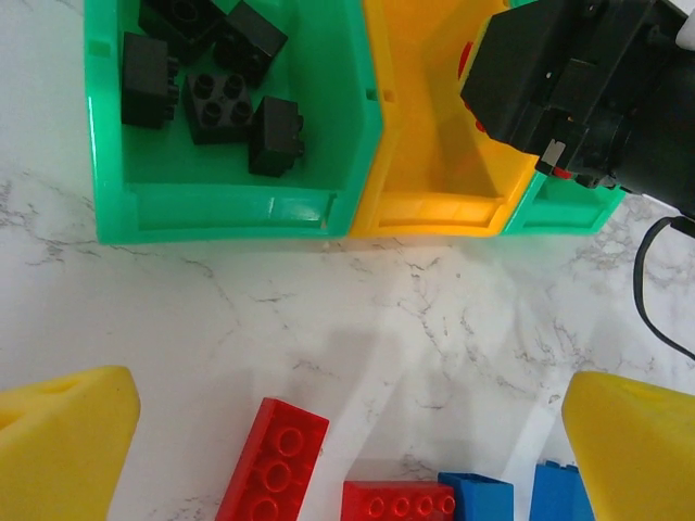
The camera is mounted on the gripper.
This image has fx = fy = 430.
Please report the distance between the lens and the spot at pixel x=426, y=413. Roughly 27.0 cm from the viewpoint.
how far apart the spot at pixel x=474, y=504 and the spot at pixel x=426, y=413 About 5.6 cm apart.
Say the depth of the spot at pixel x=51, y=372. Roughly 18.3 cm.
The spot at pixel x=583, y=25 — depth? The spot at pixel x=583, y=25 sits about 16.6 cm away.
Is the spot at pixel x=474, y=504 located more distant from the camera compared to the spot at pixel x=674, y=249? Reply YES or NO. NO.
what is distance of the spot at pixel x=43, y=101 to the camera 20.5 cm from the camera.
